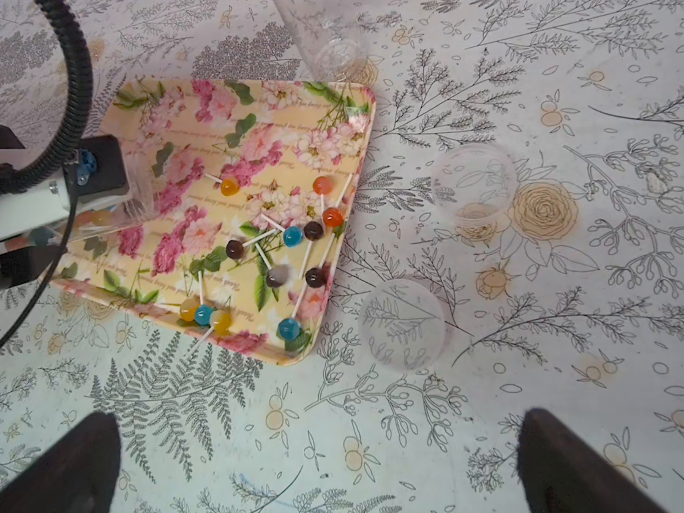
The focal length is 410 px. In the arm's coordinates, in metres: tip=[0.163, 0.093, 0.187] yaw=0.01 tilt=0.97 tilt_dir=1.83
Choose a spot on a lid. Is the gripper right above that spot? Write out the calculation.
Lid: at (402, 316)
Spot straight below the gripper: (416, 433)
Gap right in the image: about -0.003 m
Gap up in the image: about 0.065 m
Image right, in the arm's axes = (cos(yaw), sin(yaw)) = (cos(0.01), sin(0.01)) = (1.000, 0.010)
Image up, in the arm's axes = (-sin(yaw), cos(yaw)) = (-0.010, 1.000)
Move = gap right * image right + gap up * image up = -0.003 * (1.000, 0.010) + 0.065 * (-0.010, 1.000) = (-0.004, 0.065) m
Target = tip + move = (0.163, 0.093) + (-0.004, 0.065) = (0.159, 0.158) m
Distance to move = sqrt((-0.004)^2 + 0.065^2) = 0.065 m
Lined up (within 0.02 m)? 0.065 >= 0.02, so no
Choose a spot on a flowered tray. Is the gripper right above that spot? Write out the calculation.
Flowered tray: at (263, 133)
Spot straight below the gripper: (416, 433)
Gap right in the image: about -0.115 m
Gap up in the image: about 0.224 m
Image right, in the arm's axes = (cos(yaw), sin(yaw)) = (cos(0.01), sin(0.01)) = (1.000, 0.010)
Image up, in the arm's axes = (-sin(yaw), cos(yaw)) = (-0.010, 1.000)
Move = gap right * image right + gap up * image up = -0.115 * (1.000, 0.010) + 0.224 * (-0.010, 1.000) = (-0.117, 0.223) m
Target = tip + move = (0.163, 0.093) + (-0.117, 0.223) = (0.046, 0.316) m
Distance to move = sqrt((-0.117)^2 + 0.223^2) = 0.252 m
Lined up (within 0.02 m)? 0.252 >= 0.02, so no
